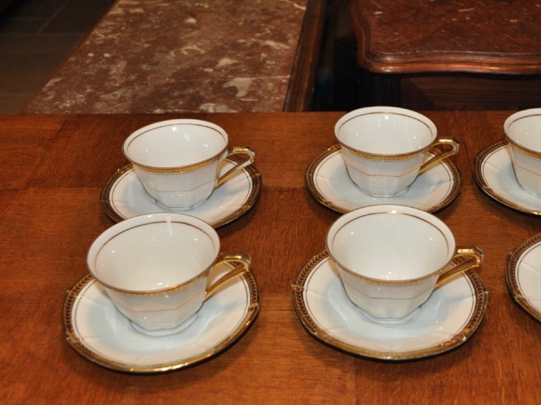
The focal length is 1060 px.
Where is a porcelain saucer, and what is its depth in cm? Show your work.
Location: (388, 337)
Edges: (294, 305), (480, 322)
Size in pixels = sqrt((480 - 294)^2 + (322 - 305)^2) = 187 px
True size: about 14.1 cm
Distance from the camera = focal length * true size / size in pixels = 1060 * 14.1 / 187 = 79.9 cm
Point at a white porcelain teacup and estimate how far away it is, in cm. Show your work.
Location: (161, 268)
Edges: (90, 271), (247, 266)
Size in pixels = sqrt((247 - 90)^2 + (271 - 266)^2) = 157 px
True size: about 12.2 cm
Distance from the camera = focal length * true size / size in pixels = 1060 * 12.2 / 157 = 82.4 cm
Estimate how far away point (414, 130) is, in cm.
98.9
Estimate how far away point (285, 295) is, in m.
0.836
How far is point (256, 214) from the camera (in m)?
0.928
